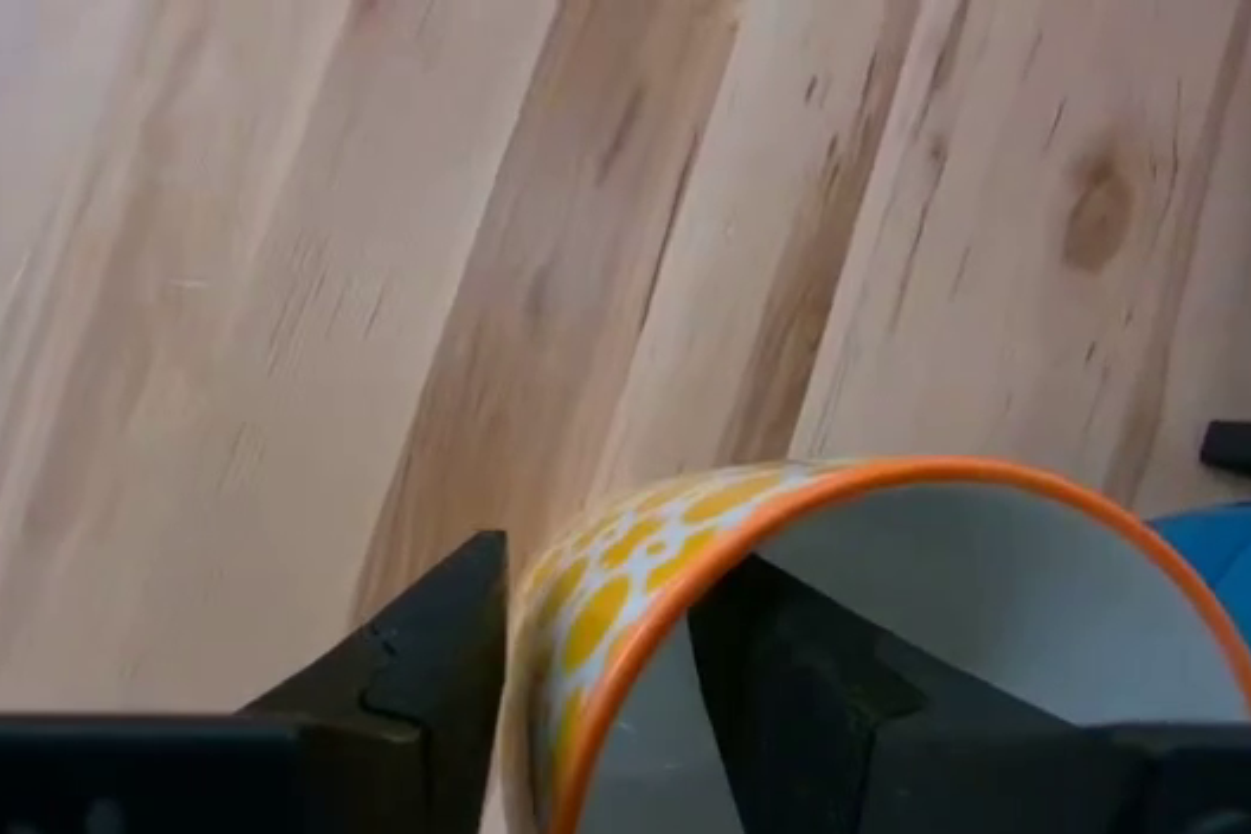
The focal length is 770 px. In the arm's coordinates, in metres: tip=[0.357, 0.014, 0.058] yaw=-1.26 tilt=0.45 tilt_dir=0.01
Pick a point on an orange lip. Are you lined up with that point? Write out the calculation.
Orange lip: at (847, 484)
Going straight down, the gripper lands at: (609, 567)
Error right in the picture ≈ 0.014 m
Error up in the picture ≈ 0.011 m
Picture right, in the arm's axes = (cos(yaw), sin(yaw)) = (cos(-1.26), sin(-1.26)) = (0.306, -0.952)
Picture up, in the arm's axes = (-sin(yaw), cos(yaw)) = (0.952, 0.306)
Move = error right × picture right + error up × picture up = 0.014 × (0.306, -0.952) + 0.011 × (0.952, 0.306) = (0.015, -0.010) m
New position = tip + move = (0.357, 0.014) + (0.015, -0.010) = (0.372, 0.004) m
Length of the move = √(0.015² + (-0.010)²) = 0.018 m
Lined up (within 0.02 m)? 0.018 < 0.02, so yes
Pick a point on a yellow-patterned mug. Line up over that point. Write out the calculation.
Yellow-patterned mug: at (972, 553)
Going straight down, the gripper lands at: (609, 567)
Error right in the picture ≈ 0.045 m
Error up in the picture ≈ 0.002 m
Picture right, in the arm's axes = (cos(yaw), sin(yaw)) = (cos(-1.26), sin(-1.26)) = (0.306, -0.952)
Picture up, in the arm's axes = (-sin(yaw), cos(yaw)) = (0.952, 0.306)
Move = error right × picture right + error up × picture up = 0.045 × (0.306, -0.952) + 0.002 × (0.952, 0.306) = (0.016, -0.042) m
New position = tip + move = (0.357, 0.014) + (0.016, -0.042) = (0.373, -0.028) m
Length of the move = √(0.016² + (-0.042)²) = 0.045 m
Lined up to begin with (within 0.02 m)? 0.045 ≥ 0.02, so no
